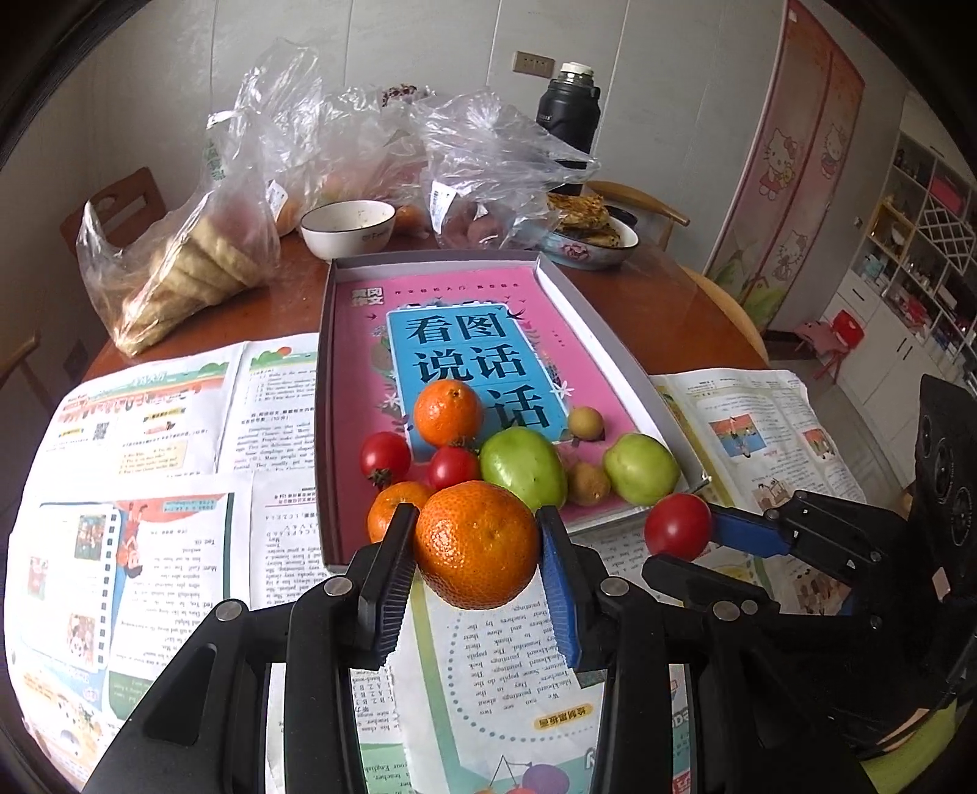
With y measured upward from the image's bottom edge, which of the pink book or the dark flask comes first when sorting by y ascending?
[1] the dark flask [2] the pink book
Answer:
2
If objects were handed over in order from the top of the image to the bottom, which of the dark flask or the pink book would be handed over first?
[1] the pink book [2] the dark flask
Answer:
2
